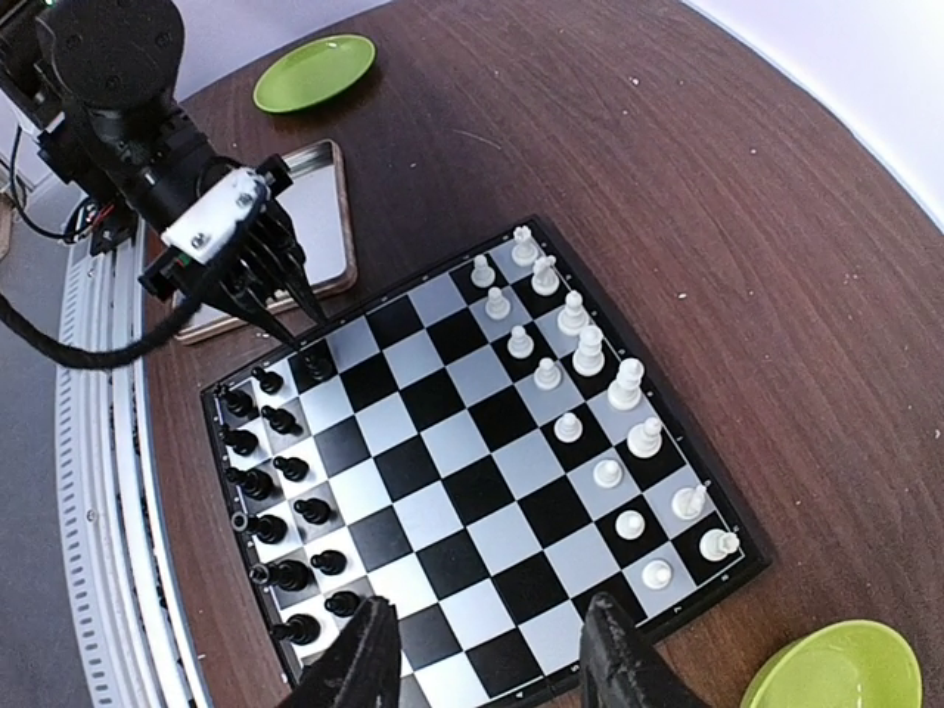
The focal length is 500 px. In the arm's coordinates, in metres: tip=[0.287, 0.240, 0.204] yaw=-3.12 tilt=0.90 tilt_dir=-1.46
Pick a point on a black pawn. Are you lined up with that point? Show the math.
Black pawn: at (270, 382)
Going straight down, the gripper lands at: (523, 601)
Offset right in the picture ≈ -0.164 m
Offset up in the picture ≈ 0.136 m
Picture right, in the arm's axes = (cos(yaw), sin(yaw)) = (cos(-3.12), sin(-3.12)) = (-1.000, -0.022)
Picture up, in the arm's axes = (-sin(yaw), cos(yaw)) = (0.022, -1.000)
Move = offset right × picture right + offset up × picture up = -0.164 × (-1.000, -0.022) + 0.136 × (0.022, -1.000) = (0.167, -0.132) m
Goal = tip + move = (0.287, 0.240) + (0.167, -0.132) = (0.454, 0.108) m
Length of the move = √(0.167² + (-0.132)²) = 0.213 m
Lined up (within 0.02 m)? 0.213 ≥ 0.02, so no
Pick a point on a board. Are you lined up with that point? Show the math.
Board: at (474, 519)
Going straight down, the gripper lands at: (523, 601)
Offset right in the picture ≈ -0.027 m
Offset up in the picture ≈ 0.048 m
Picture right, in the arm's axes = (cos(yaw), sin(yaw)) = (cos(-3.12), sin(-3.12)) = (-1.000, -0.022)
Picture up, in the arm's axes = (-sin(yaw), cos(yaw)) = (0.022, -1.000)
Move = offset right × picture right + offset up × picture up = -0.027 × (-1.000, -0.022) + 0.048 × (0.022, -1.000) = (0.028, -0.047) m
Goal = tip + move = (0.287, 0.240) + (0.028, -0.047) = (0.315, 0.193) m
Length of the move = √(0.028² + (-0.047)²) = 0.055 m
Lined up (within 0.02 m)? 0.055 ≥ 0.02, so no
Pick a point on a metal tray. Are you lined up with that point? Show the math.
Metal tray: at (316, 199)
Going straight down, the gripper lands at: (523, 601)
Offset right in the picture ≈ -0.168 m
Offset up in the picture ≈ 0.320 m
Picture right, in the arm's axes = (cos(yaw), sin(yaw)) = (cos(-3.12), sin(-3.12)) = (-1.000, -0.022)
Picture up, in the arm's axes = (-sin(yaw), cos(yaw)) = (0.022, -1.000)
Move = offset right × picture right + offset up × picture up = -0.168 × (-1.000, -0.022) + 0.320 × (0.022, -1.000) = (0.175, -0.316) m
Goal = tip + move = (0.287, 0.240) + (0.175, -0.316) = (0.462, -0.076) m
Length of the move = √(0.175² + (-0.316)²) = 0.361 m
Lined up (within 0.02 m)? 0.361 ≥ 0.02, so no
